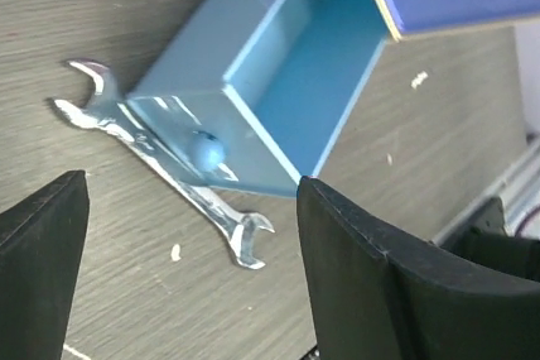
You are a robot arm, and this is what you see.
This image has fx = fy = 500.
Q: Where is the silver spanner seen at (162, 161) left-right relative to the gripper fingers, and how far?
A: Left by 1.8 centimeters
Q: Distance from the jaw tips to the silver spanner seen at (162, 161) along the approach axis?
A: 7.3 centimeters
